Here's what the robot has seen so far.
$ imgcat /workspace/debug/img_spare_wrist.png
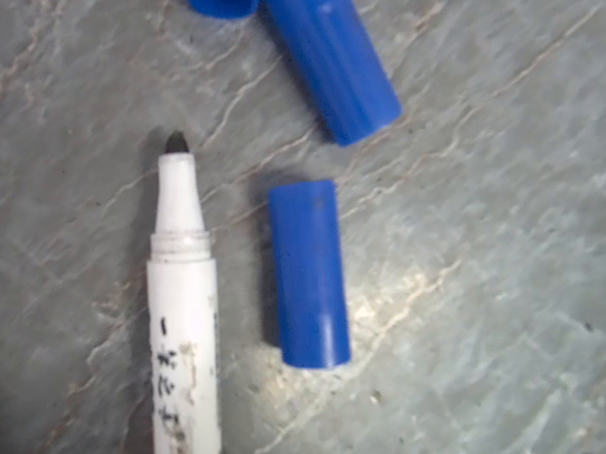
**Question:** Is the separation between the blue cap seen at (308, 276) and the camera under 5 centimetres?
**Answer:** No

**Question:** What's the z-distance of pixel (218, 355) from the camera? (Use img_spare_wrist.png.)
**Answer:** 9.5 centimetres

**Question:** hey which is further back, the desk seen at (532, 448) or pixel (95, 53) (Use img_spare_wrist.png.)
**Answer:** The desk seen at (532, 448)

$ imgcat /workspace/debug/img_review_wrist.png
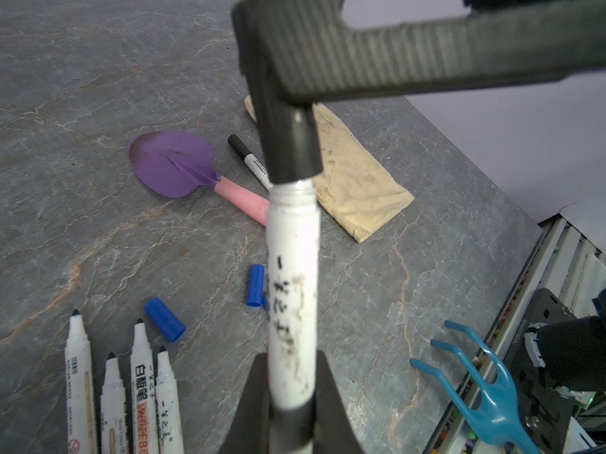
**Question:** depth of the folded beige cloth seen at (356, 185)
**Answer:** 34.8 centimetres

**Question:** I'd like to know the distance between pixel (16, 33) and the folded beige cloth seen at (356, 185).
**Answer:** 45.1 centimetres

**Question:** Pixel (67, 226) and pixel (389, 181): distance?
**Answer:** 37.1 centimetres

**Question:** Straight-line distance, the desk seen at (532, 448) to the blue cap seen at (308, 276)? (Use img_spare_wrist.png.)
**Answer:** 7.1 centimetres

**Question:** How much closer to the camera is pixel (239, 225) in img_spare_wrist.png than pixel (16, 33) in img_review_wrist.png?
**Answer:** 18.2 centimetres

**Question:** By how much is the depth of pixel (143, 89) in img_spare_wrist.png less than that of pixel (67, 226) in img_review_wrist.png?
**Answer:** 11.4 centimetres

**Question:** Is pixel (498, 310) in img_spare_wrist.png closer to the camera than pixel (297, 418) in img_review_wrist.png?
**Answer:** No

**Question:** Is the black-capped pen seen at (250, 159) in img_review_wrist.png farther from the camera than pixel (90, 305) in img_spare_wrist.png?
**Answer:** Yes

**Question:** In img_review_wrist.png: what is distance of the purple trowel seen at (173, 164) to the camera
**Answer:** 24.1 centimetres

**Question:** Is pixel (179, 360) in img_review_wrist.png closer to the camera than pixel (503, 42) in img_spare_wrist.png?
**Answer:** No

